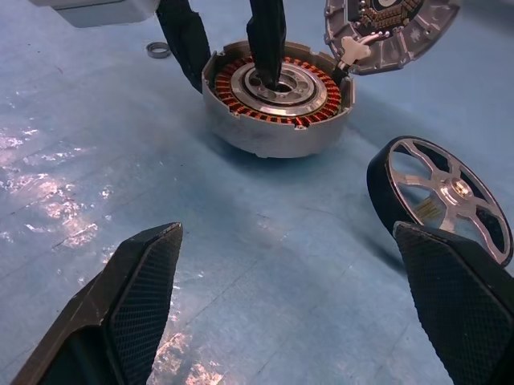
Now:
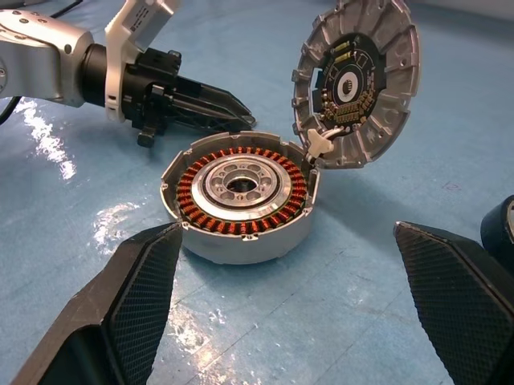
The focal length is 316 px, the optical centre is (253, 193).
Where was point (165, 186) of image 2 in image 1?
moved
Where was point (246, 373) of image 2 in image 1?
hidden
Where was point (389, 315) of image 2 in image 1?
[280, 249]
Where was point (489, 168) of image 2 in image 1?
[390, 115]
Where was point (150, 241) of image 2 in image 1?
on the gripper
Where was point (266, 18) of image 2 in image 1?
out of view
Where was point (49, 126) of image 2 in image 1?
out of view
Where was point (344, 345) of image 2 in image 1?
[233, 278]
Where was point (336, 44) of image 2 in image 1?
out of view
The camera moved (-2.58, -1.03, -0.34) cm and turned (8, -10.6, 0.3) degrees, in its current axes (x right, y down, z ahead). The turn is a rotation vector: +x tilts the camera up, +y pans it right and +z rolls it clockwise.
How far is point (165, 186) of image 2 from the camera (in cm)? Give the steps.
In image 1: it moved, so can't triangulate
Depth ≈ 19.1 cm
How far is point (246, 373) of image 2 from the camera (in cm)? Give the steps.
In image 1: hidden, so can't triangulate
Depth ≈ 14.6 cm
